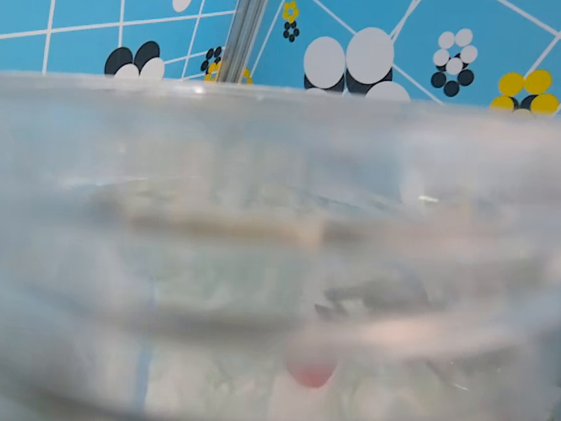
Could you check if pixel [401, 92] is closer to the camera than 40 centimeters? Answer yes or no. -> No
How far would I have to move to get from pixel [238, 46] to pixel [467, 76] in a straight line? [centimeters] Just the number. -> 39.3
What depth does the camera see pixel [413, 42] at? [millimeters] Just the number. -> 757
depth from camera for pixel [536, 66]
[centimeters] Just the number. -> 68.7
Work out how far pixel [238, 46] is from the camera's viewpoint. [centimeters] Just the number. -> 89.1
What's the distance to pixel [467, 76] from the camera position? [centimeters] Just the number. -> 73.2
